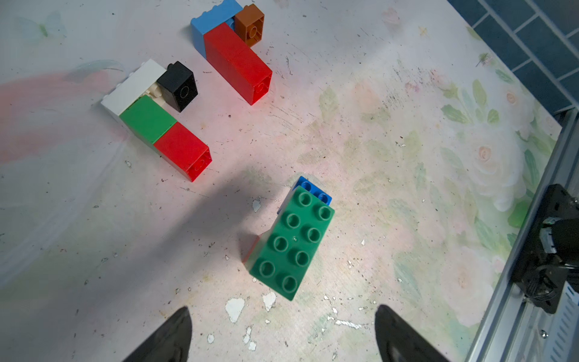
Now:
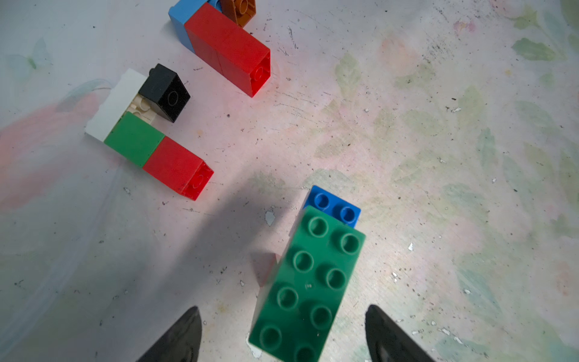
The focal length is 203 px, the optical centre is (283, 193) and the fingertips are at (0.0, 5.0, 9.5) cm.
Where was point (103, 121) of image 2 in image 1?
[120, 98]
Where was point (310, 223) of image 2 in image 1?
[299, 196]
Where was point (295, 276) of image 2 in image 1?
[286, 231]
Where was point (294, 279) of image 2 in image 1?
[285, 233]
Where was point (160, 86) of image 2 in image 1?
[177, 80]
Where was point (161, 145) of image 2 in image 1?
[172, 129]
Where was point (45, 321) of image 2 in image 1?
[25, 276]
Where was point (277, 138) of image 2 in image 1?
[269, 142]
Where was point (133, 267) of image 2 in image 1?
[125, 233]
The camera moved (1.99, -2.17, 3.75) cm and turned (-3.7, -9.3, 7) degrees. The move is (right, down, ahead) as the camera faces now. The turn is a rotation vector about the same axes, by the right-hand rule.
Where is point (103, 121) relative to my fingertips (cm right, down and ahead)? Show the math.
Match in image 1: (120, 98)
Lens distortion: small
Without the rotation = (120, 98) rotated by (3.7, 9.3, -7) degrees = (155, 110)
Shift in x = 155 - 103 = 52 px
Pixels from centre = 155 - 283 = -128 px
Depth = (focal length * move right - pixels from centre * move ahead) / shift = (203 * 1.99 - (-128) * 3.75) / 52 = (403.97 - (-480)) / 52 = 883.97 / 52 = 17.0 cm
Right of the camera ~ -15.0 cm
Down from the camera ~ -5.7 cm
From the fingertips = (right, down, depth) - fingertips = (-15.0, -5.7, 17.0) - (0.0, 5.0, 9.5) = (-15.0, -10.7, 7.5) cm
Between the fingers? no
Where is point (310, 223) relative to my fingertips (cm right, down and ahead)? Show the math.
Match in image 1: (299, 196)
Lens distortion: small
Without the rotation = (299, 196) rotated by (3.7, 9.3, -7) degrees = (332, 179)
Shift in y = 179 - 223 = -44 px
Pixels from centre = 179 - 193 = -14 px
Depth = (focal length * move down - pixels from centre * move ahead) / shift = (203 * (-2.17) - (-14) * 3.75) / (-44) = (-440.51 - (-52.5)) / (-44) = -388.01 / (-44) = 8.8 cm
Right of the camera = (x - centre x) * depth / focal length = (310 - 283) * 8.8 / 203 = 1.2 cm
Down from the camera = (y - centre y) * depth / focal length = (223 - 193) * 8.8 / 203 = 1.3 cm
From the fingertips = (right, down, depth) - fingertips = (1.2, 1.3, 8.8) - (0.0, 5.0, 9.5) = (1.2, -3.7, -0.7) cm
Between the fingers? no
